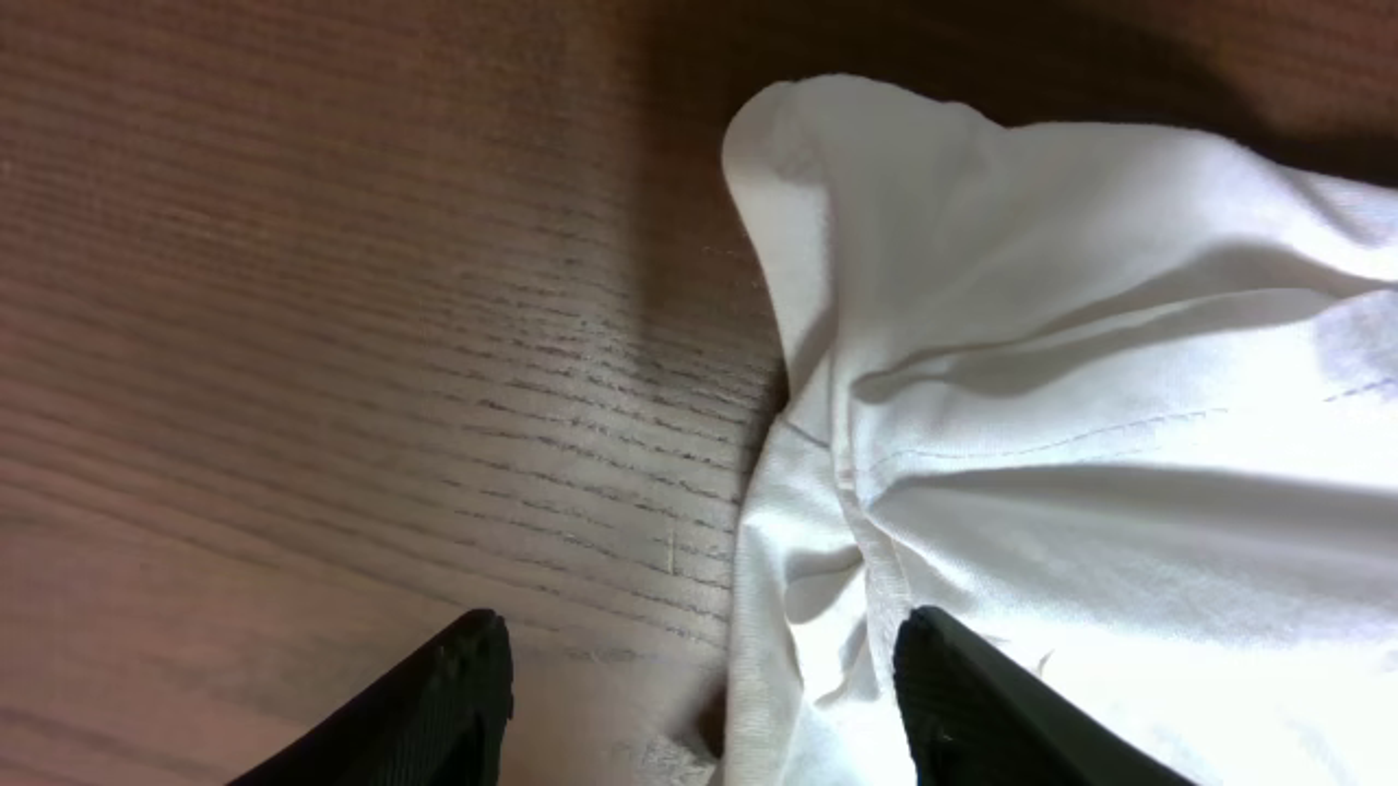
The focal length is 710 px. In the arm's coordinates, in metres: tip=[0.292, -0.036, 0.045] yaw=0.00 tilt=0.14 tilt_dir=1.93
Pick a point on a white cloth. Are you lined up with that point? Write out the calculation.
White cloth: pixel (1080, 457)
Going straight down, the gripper lands at: (714, 469)
Error right in the image: about 0.070 m
Error up in the image: about 0.010 m
Image right, in the arm's axes = (cos(yaw), sin(yaw)) = (cos(0.00), sin(0.00)) = (1.000, 0.000)
Image up, in the arm's axes = (-sin(yaw), cos(yaw)) = (0.000, 1.000)
Move = error right * image right + error up * image up = 0.070 * (1.000, 0.000) + 0.010 * (0.000, 1.000) = (0.070, 0.010) m
Goal = tip + move = (0.292, -0.036) + (0.070, 0.010) = (0.362, -0.026) m
Distance to move = sqrt(0.070^2 + 0.010^2) = 0.071 m
Lined up (within 0.02 m)? 0.071 >= 0.02, so no
